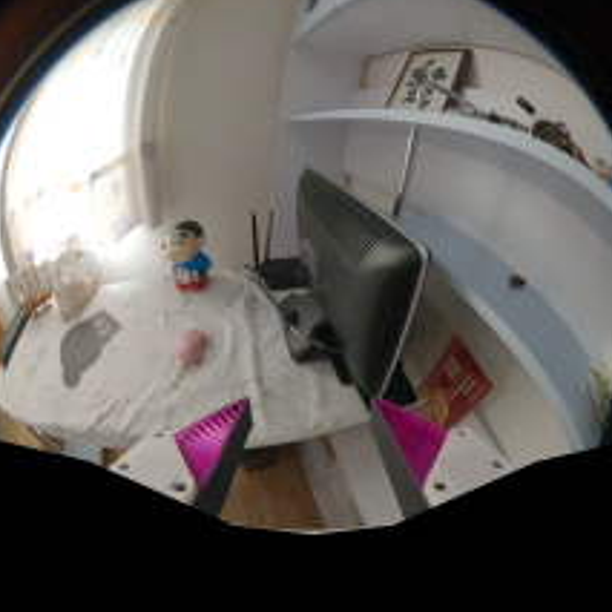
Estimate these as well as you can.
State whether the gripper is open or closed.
The gripper is open.
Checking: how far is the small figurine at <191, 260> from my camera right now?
~27.5 inches
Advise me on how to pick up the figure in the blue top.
Grip its body gently and keep it upright.
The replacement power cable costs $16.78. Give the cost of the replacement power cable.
$16.78
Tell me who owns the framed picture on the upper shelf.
Can't tell from the photo.
